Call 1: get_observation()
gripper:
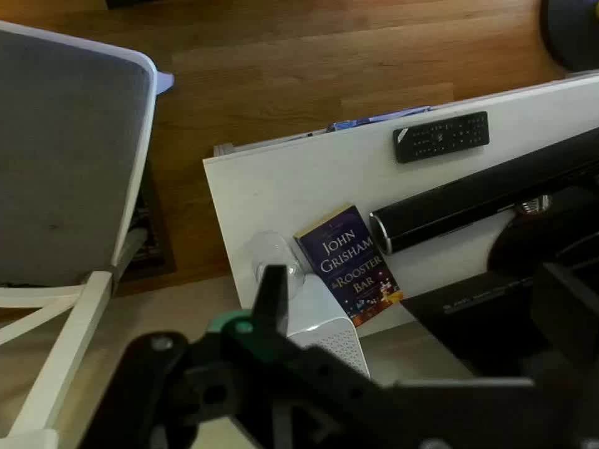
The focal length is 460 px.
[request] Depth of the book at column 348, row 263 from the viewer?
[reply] Approx. 74.2 cm
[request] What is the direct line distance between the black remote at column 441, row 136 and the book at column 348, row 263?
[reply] Approx. 25.2 cm
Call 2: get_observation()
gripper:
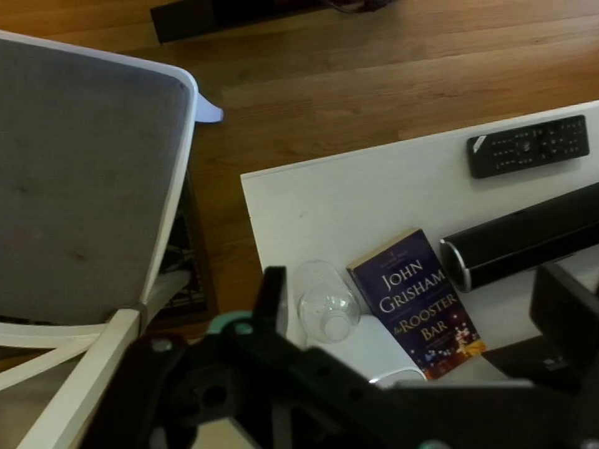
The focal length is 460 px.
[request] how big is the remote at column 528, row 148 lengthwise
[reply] Approx. 16.3 cm
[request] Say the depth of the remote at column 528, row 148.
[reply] Approx. 59.5 cm
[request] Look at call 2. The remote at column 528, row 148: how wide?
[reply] Approx. 5.4 cm
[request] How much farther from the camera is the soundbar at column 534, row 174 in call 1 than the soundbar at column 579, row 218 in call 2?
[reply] 17.2 cm
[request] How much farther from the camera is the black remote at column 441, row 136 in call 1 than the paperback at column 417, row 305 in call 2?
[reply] 13.7 cm
